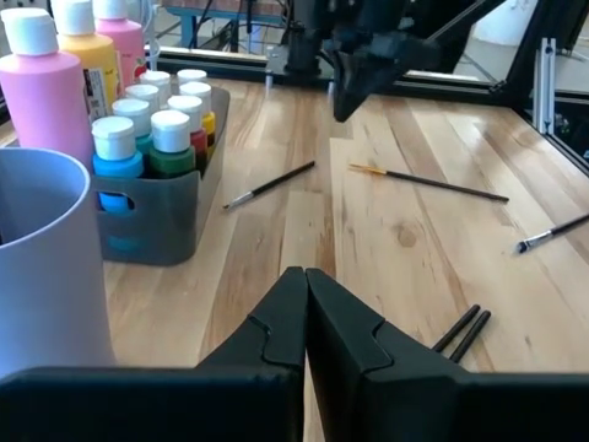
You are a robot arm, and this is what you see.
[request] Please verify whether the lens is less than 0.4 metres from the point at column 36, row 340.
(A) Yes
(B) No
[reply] (A) Yes
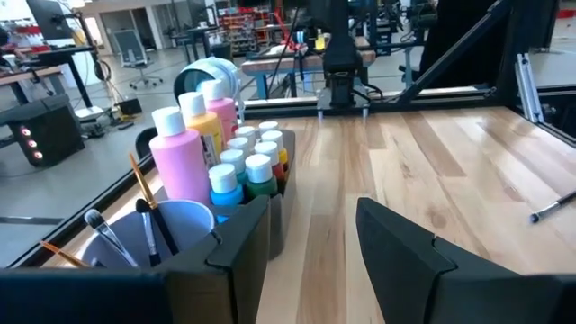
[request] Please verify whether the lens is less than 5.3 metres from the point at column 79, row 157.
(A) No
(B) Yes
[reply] (B) Yes
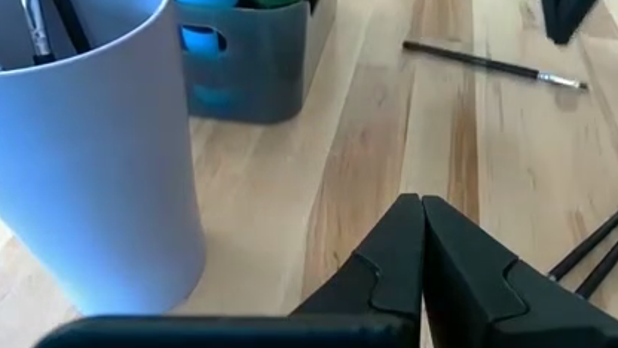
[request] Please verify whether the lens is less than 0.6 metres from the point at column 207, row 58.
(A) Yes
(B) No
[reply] (A) Yes
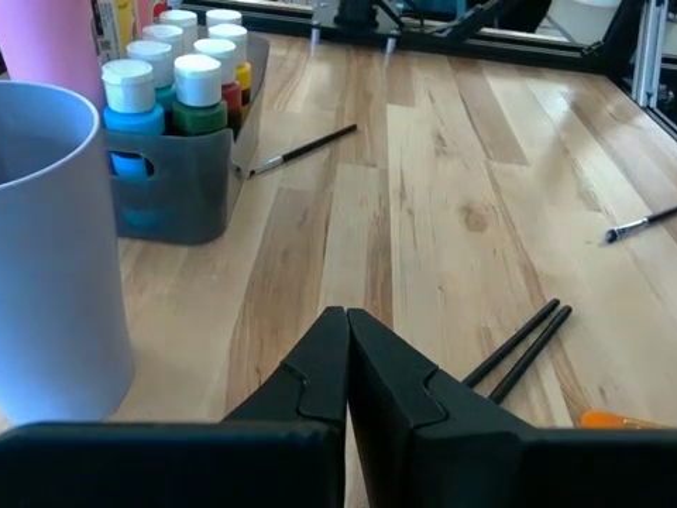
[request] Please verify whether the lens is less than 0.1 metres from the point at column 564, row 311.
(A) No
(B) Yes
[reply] (A) No
